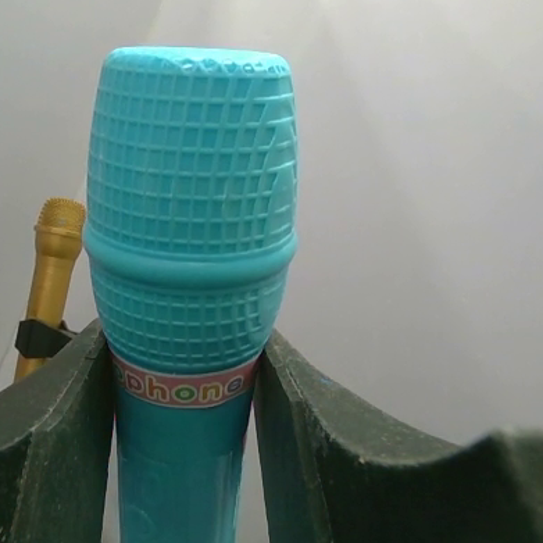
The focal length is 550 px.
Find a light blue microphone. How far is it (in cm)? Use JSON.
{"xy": [189, 236], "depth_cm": 9.8}
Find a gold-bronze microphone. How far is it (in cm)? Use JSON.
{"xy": [61, 217], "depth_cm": 49.6}
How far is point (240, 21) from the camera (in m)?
0.696
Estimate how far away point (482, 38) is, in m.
0.556
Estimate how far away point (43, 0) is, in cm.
63.5
